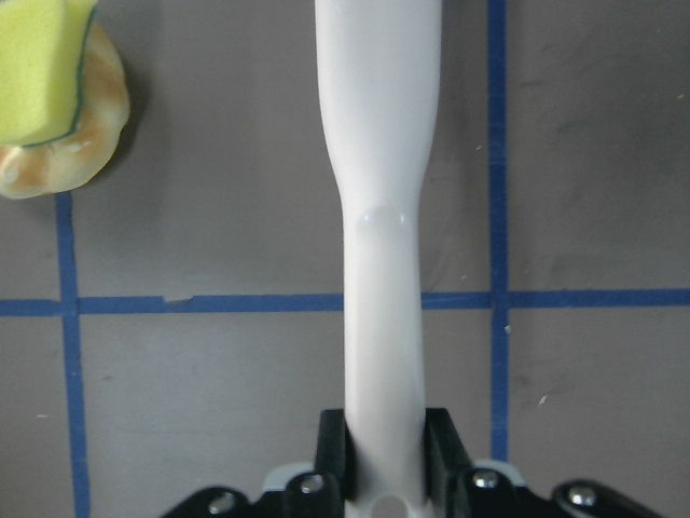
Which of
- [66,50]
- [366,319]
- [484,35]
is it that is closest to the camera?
[366,319]

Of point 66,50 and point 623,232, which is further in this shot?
point 623,232

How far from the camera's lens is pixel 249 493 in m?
0.292

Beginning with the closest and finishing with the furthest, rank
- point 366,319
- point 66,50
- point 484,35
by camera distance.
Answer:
point 366,319
point 66,50
point 484,35

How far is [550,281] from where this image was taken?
0.917 feet

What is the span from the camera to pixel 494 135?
0.900 feet

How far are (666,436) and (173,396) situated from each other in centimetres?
28.4

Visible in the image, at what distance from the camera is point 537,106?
0.273 m

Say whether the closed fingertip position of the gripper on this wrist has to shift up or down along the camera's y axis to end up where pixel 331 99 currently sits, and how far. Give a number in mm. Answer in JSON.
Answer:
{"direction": "up", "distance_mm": 108}

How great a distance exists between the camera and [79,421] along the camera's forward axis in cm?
29.0

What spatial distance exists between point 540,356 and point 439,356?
5.7 centimetres

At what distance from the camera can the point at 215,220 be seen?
280mm

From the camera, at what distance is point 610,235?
0.909 ft

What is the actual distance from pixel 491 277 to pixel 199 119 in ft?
0.604

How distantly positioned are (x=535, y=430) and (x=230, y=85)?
25.9 centimetres

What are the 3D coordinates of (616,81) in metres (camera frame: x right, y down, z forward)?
(0.147, -0.097, 0.271)

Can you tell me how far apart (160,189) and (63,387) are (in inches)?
5.07

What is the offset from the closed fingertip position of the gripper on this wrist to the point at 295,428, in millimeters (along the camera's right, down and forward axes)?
(-41, 39, 128)

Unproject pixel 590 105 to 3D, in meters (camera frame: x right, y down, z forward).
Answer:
(0.133, -0.085, 0.272)

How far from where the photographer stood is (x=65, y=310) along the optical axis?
0.285m

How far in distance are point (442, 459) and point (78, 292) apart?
0.783ft

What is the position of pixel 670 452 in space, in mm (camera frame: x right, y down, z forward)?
(186, 110, 286)

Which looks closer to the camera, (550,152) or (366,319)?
(366,319)

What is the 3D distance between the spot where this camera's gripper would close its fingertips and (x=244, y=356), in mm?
144

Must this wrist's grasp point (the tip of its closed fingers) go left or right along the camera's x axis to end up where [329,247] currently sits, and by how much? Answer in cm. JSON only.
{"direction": "left", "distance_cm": 2.2}

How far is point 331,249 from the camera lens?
0.280m

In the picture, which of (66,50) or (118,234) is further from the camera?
(118,234)
